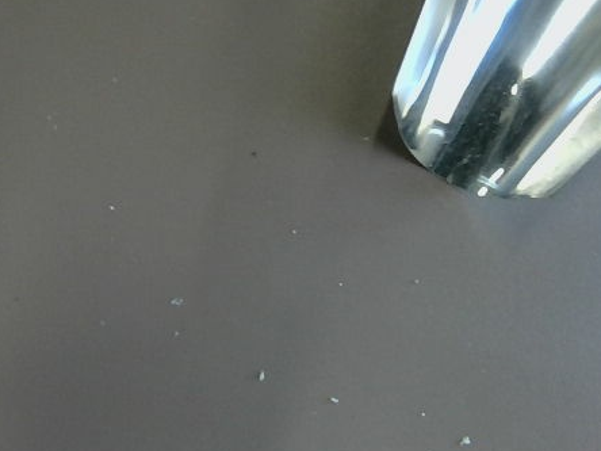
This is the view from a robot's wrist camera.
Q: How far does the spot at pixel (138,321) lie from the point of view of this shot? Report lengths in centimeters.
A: ~24.0 centimeters
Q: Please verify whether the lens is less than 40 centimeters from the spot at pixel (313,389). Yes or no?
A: yes
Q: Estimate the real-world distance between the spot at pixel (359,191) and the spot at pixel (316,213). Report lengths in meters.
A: ~0.018 meters
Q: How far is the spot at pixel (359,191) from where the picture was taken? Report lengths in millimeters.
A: ~236 millimeters
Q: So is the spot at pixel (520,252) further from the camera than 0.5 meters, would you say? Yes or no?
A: no
